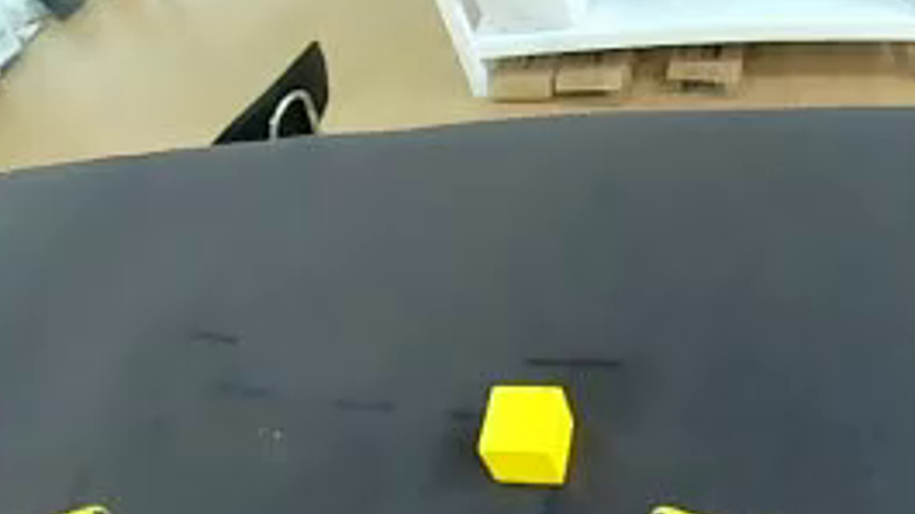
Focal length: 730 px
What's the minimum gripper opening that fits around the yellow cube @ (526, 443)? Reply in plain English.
Side to side, the width of the yellow cube @ (526, 443) is about 3.6 cm.
